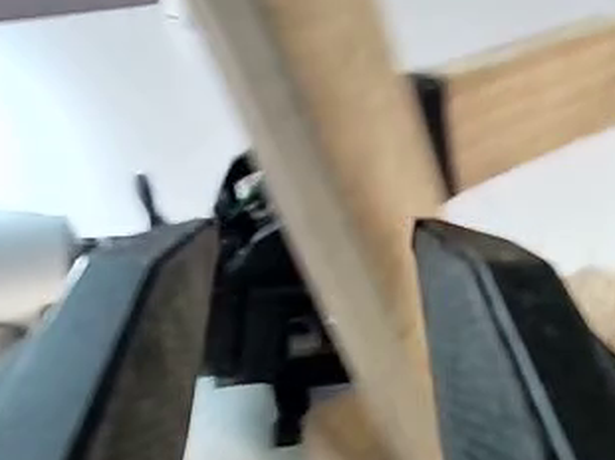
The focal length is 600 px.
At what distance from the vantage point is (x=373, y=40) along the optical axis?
11.7 cm

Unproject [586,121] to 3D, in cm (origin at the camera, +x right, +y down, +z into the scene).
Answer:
(7.3, -2.8, 15.9)

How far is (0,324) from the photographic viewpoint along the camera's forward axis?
0.580ft

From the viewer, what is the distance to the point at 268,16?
0.10 meters

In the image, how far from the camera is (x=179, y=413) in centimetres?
7.8

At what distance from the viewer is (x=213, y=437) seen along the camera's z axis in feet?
0.73

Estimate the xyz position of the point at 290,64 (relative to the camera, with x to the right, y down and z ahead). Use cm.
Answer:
(-0.3, -3.0, 10.8)

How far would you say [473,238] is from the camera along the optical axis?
0.273 ft

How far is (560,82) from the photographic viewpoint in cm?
15.0

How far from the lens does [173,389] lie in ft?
0.25

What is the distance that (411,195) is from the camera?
126mm

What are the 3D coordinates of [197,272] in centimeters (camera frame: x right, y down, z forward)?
(-1.6, 0.6, 8.6)
